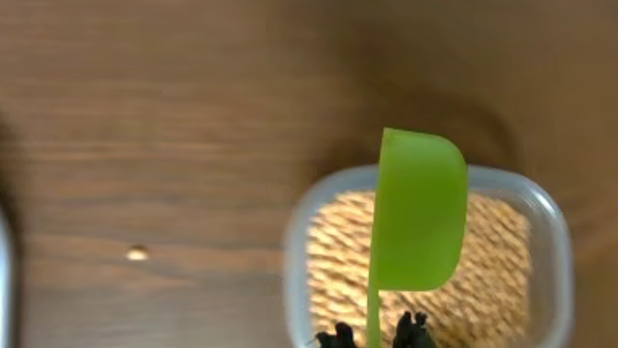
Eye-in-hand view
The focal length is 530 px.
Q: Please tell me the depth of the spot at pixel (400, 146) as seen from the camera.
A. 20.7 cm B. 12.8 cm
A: B.
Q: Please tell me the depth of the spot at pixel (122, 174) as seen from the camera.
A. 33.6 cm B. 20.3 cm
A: A.
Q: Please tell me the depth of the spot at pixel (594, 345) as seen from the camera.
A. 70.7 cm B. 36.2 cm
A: B.
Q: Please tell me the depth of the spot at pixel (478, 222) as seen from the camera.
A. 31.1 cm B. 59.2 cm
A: A.
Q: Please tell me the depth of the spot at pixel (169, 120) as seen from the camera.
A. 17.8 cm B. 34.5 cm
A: B.
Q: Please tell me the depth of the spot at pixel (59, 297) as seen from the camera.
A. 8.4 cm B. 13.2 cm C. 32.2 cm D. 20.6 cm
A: C.
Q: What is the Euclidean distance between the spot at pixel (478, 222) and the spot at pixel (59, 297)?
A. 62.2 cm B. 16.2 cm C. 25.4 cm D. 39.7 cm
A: C.
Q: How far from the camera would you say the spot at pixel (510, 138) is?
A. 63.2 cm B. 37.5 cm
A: B.
